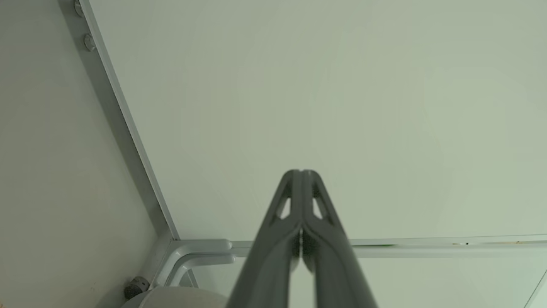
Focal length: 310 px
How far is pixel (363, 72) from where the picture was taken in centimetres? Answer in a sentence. In camera coordinates, pixel (363, 72) has a depth of 61.7 cm.
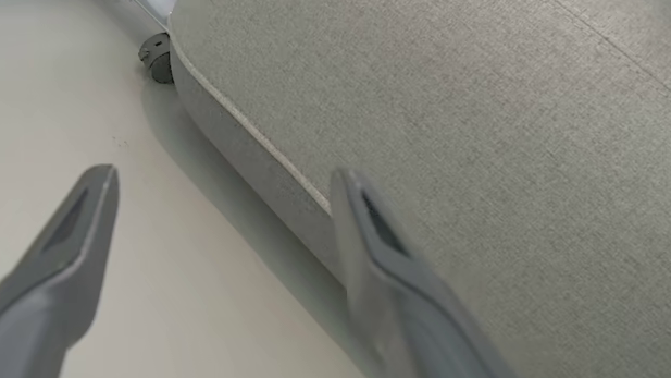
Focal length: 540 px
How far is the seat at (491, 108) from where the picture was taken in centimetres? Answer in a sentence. In camera coordinates, the seat at (491, 108) has a depth of 36.1 cm.
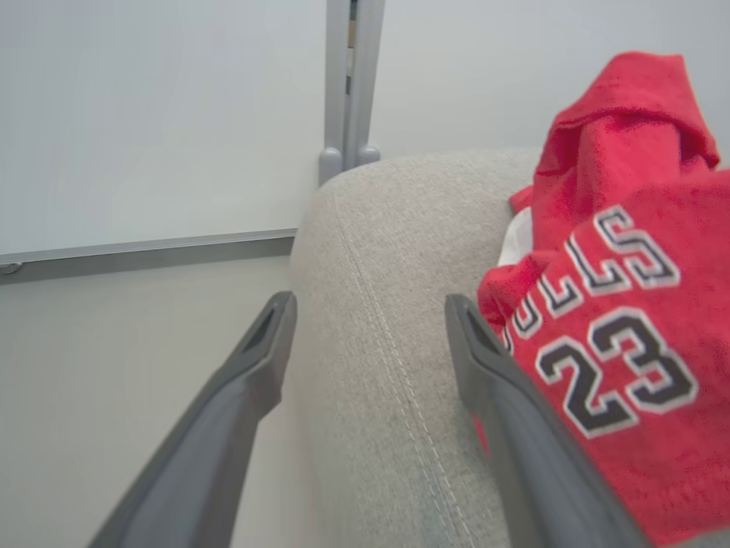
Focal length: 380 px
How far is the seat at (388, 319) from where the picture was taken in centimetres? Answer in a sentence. In camera coordinates, the seat at (388, 319) has a depth of 23.9 cm.
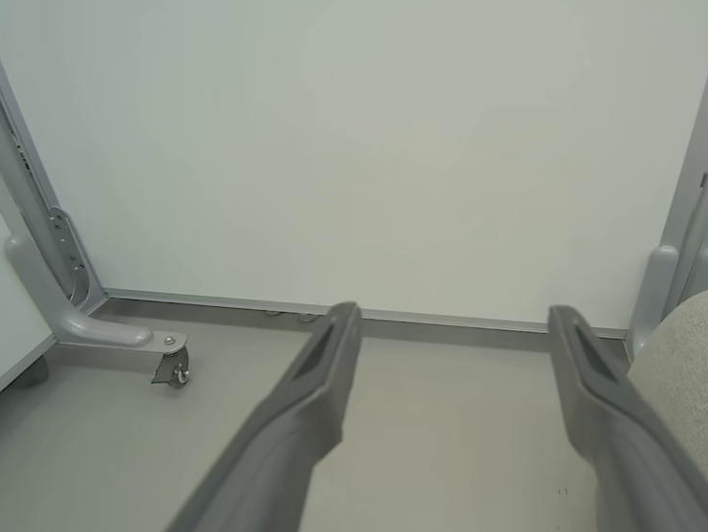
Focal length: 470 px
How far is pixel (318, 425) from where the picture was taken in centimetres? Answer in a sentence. In camera coordinates, pixel (318, 425) has a depth of 8.6 cm.
